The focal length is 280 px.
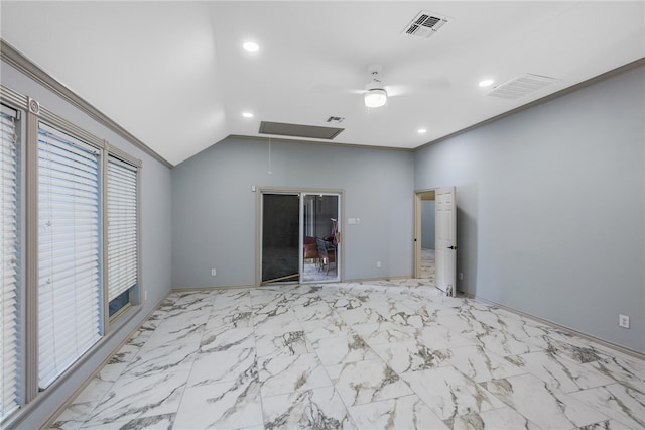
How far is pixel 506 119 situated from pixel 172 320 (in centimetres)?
530

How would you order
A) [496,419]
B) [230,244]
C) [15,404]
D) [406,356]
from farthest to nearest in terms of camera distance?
[230,244]
[406,356]
[496,419]
[15,404]

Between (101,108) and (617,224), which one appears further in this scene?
(617,224)

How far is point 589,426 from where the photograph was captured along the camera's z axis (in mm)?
1839

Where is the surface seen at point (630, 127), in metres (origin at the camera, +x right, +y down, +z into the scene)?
(2.99, -0.85, 2.73)

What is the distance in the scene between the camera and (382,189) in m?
5.87

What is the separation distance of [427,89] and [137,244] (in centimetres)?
386

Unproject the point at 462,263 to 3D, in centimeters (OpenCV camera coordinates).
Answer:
(238, 83, 479)

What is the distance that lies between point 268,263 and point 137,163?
2.82 meters

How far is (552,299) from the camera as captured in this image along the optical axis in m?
3.39

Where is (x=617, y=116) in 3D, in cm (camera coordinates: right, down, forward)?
(296, -99, 282)

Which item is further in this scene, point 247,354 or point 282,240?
point 282,240

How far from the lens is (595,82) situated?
9.68 feet

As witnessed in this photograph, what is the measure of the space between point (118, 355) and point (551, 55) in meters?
4.85

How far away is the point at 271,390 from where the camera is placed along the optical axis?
223 centimetres

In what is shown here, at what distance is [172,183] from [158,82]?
282cm

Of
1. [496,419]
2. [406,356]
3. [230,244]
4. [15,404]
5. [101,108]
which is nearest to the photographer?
[15,404]

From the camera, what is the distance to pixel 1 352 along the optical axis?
1.44 m

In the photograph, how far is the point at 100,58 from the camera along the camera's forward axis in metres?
1.78

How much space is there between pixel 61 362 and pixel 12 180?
129 cm

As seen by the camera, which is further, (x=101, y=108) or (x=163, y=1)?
(x=101, y=108)

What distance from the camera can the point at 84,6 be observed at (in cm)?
143

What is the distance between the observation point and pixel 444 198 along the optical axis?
4.93 m
